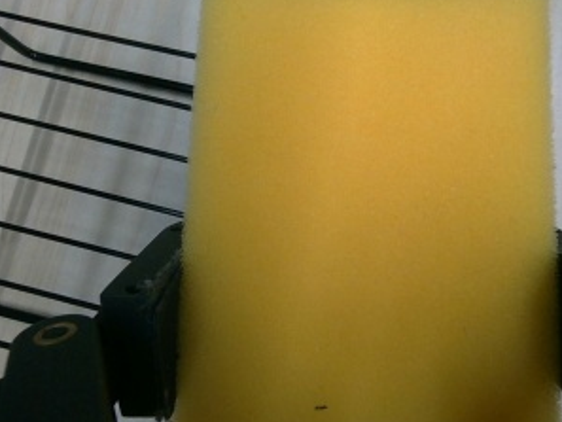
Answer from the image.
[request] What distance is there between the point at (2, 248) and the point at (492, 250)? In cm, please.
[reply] 18.2 centimetres.
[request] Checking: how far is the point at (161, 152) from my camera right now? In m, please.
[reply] 0.170 metres.
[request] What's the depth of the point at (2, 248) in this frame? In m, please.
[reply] 0.174 metres.
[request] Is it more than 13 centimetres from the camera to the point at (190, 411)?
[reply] No.
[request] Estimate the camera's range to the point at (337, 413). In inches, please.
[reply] 2.6 inches.
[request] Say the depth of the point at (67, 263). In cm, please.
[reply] 17.1 centimetres.
